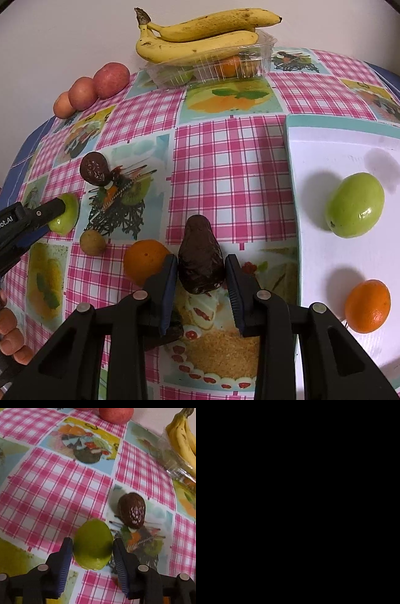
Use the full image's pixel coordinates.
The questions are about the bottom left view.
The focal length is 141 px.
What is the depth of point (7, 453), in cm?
16.2
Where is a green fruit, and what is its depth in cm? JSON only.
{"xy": [92, 544], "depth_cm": 11.5}
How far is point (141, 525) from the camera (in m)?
0.164
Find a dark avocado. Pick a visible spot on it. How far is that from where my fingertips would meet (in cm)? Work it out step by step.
Where the fingertips would meet: at (90, 540), depth ≈ 13.1 cm
Dark avocado: at (131, 512), depth ≈ 15.5 cm
Forward = object depth - fingertip depth = 15.5 - 13.1 = 2.4 cm
Right of the fingertips ≈ 4.7 cm
Down from the fingertips ≈ -2.5 cm
Straight-line distance = √(forward² + right² + down²) = √(2.4² + 4.7² + (-2.5)²) = 5.8 cm
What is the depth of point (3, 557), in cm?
11.3
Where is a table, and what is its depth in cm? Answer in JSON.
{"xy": [52, 480], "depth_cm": 16.7}
